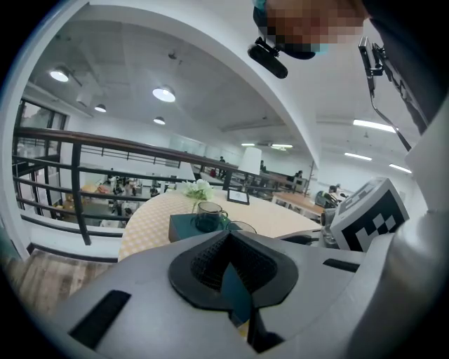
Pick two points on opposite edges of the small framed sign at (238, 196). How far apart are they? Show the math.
Actual size ~ 14.0 cm
Edges: (227, 194), (248, 199)
Size in pixels = sqrt((248 - 227)**2 + (199 - 194)**2) = 22 px
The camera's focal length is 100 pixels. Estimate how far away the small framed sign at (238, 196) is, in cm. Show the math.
Depth = focal length * actual size / size in pixels = 100 * 14.0 / 22 = 63.6 cm
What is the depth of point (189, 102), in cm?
337.7
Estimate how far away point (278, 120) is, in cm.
329.1
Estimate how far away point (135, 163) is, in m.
3.743
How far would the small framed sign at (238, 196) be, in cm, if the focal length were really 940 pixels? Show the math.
Depth = focal length * actual size / size in pixels = 940 * 14.0 / 22 = 598.2 cm
